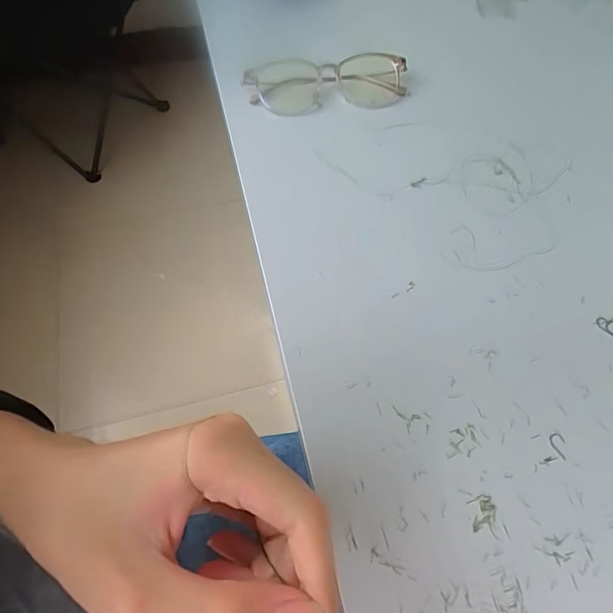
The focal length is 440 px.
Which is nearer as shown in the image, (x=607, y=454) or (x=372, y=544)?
(x=372, y=544)

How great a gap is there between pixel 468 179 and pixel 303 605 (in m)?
0.283

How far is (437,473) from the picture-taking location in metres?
0.218

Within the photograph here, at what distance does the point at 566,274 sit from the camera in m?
0.277

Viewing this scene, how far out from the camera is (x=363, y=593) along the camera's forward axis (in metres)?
0.192

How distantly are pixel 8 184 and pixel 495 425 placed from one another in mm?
1673

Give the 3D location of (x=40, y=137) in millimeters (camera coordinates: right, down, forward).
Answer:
(-791, -503, 1305)

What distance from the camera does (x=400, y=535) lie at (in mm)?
203

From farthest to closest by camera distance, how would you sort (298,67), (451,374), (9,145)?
(9,145) > (298,67) > (451,374)

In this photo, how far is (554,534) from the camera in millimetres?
204

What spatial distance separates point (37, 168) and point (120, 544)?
156.1 centimetres

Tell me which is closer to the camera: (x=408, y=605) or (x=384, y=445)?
(x=408, y=605)

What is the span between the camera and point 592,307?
10.49 inches

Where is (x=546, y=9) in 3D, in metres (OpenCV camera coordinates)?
(0.250, -0.309, 0.456)

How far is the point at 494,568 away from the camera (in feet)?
0.648

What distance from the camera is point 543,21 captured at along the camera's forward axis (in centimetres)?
45.4

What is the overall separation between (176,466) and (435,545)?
0.130 meters

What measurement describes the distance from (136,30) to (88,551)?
4.764ft

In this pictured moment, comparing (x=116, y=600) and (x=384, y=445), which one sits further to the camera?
(x=384, y=445)

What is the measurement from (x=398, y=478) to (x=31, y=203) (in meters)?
1.643

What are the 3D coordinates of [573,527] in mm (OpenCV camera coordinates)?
(126, 104, 206)

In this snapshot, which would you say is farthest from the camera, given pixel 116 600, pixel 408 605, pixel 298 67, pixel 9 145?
pixel 9 145

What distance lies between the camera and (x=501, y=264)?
0.928 feet
